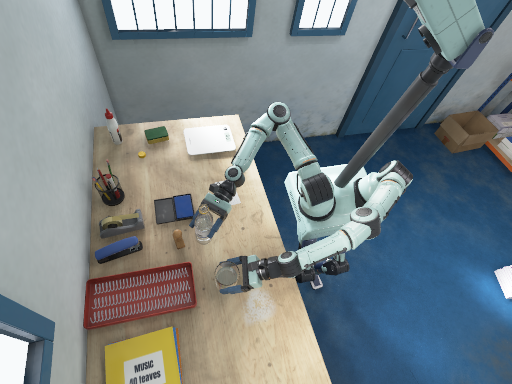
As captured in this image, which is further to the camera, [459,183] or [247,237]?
[459,183]

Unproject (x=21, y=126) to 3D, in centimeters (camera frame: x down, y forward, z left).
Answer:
(-15.2, 69.3, 54.4)

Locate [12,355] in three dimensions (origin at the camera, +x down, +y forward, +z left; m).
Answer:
(0.285, 0.521, 0.425)

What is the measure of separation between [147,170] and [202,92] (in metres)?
0.997

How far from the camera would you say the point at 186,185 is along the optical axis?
1.240 metres

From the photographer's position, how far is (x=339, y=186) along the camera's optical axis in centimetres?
126.5

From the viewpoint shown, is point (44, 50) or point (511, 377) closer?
point (44, 50)

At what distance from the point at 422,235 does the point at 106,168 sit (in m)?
2.207

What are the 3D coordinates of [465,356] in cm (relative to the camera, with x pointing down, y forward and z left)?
(100.1, 181.6, -127.4)

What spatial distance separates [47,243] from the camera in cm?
73.2

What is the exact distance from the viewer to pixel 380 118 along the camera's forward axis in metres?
2.744

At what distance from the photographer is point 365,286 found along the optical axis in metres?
1.993

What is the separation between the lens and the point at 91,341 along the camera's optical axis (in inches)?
34.68

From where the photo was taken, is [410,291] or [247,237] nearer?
[247,237]

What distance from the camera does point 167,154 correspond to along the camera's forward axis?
1.322 m

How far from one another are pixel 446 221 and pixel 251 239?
1.991 m

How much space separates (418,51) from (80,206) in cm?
242.3

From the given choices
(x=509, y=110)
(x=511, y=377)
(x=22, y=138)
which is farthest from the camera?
(x=509, y=110)

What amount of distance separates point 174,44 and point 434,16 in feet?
4.930

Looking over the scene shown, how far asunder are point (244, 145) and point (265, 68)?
115.1cm

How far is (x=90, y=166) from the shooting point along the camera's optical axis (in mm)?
1216

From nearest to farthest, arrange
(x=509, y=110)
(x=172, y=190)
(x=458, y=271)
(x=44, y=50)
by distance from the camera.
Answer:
1. (x=44, y=50)
2. (x=172, y=190)
3. (x=458, y=271)
4. (x=509, y=110)

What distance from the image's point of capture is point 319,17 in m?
1.832
